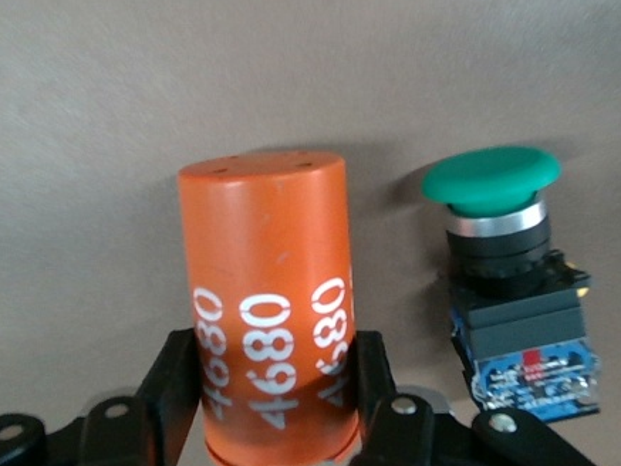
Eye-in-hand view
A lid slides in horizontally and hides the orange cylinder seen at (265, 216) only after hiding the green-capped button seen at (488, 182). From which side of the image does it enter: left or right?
right
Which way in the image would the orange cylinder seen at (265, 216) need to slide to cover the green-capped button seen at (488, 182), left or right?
right
